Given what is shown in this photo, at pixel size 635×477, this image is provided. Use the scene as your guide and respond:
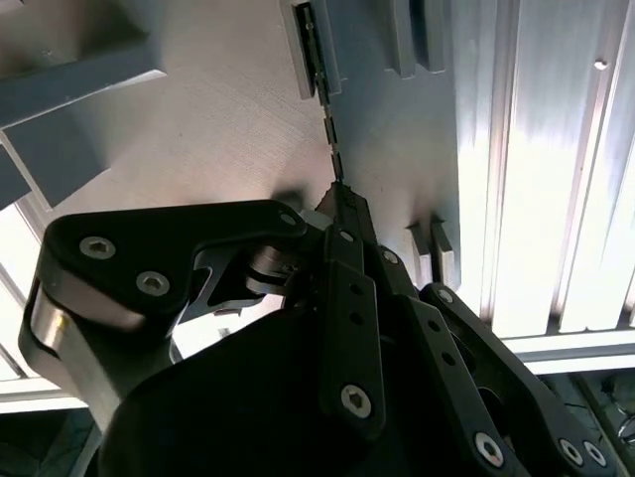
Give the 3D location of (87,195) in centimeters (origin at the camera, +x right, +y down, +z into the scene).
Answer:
(-11.2, -2.0, 19.1)

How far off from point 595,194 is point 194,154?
18.9 cm

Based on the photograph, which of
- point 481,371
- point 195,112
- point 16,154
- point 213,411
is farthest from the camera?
point 195,112

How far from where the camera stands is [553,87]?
0.530ft

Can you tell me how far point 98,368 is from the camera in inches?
2.71

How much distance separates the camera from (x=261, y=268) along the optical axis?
0.112 meters

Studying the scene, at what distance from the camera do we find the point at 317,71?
0.442 feet

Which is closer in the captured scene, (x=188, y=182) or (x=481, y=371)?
(x=481, y=371)

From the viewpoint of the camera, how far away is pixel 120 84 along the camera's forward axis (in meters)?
0.163

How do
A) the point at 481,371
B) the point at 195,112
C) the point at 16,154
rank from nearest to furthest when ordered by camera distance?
the point at 481,371, the point at 16,154, the point at 195,112

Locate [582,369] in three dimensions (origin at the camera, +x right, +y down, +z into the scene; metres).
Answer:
(0.169, 0.084, 0.246)

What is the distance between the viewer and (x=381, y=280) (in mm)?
114

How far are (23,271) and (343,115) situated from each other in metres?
0.207

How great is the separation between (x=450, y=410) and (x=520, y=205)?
14.8 centimetres

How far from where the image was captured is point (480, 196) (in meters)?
0.188

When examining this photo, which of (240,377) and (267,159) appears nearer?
(240,377)

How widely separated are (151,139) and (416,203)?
0.125 m

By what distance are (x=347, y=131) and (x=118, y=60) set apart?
9.1 cm

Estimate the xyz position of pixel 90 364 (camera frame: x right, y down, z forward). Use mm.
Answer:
(-41, 23, 71)

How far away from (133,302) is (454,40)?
148mm

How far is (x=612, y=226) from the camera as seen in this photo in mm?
194

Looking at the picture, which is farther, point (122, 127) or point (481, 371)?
point (122, 127)

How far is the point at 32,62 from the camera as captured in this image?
16.0cm
